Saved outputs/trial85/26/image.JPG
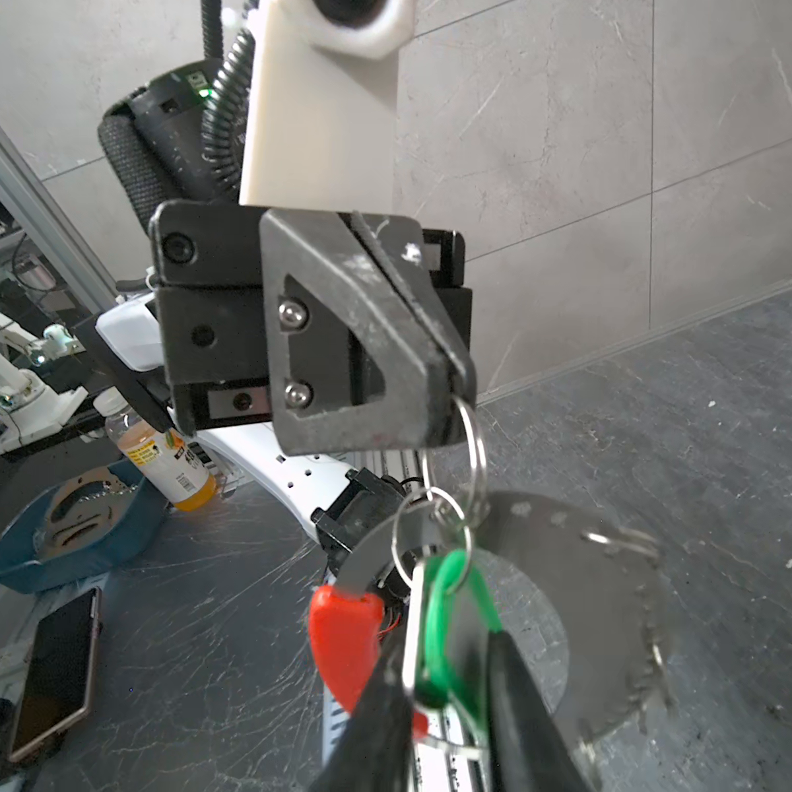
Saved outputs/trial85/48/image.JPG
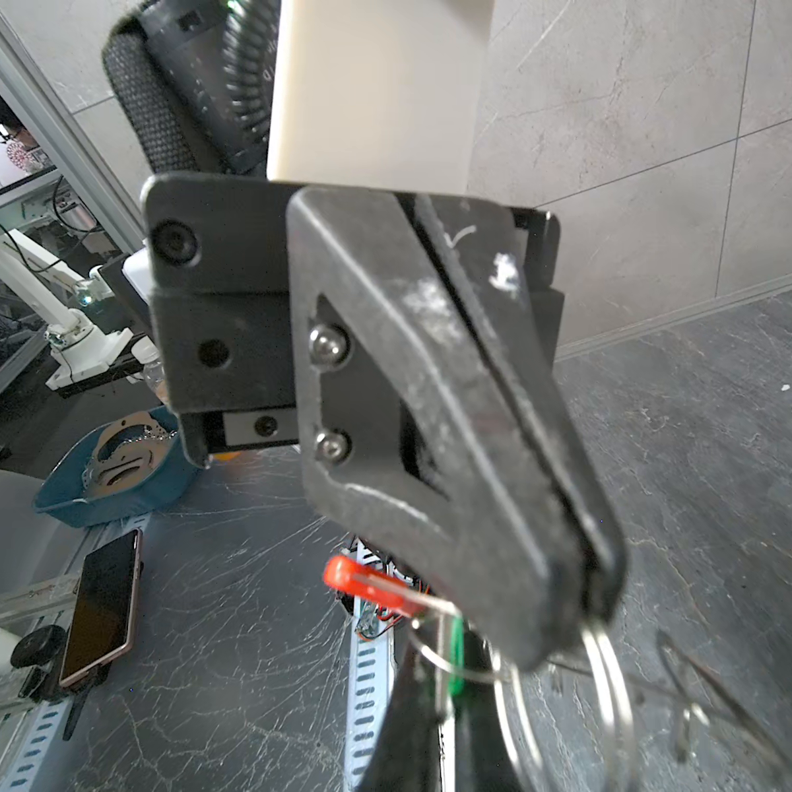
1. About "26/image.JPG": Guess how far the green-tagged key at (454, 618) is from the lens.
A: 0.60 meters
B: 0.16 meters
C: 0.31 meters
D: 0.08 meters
D: 0.08 meters
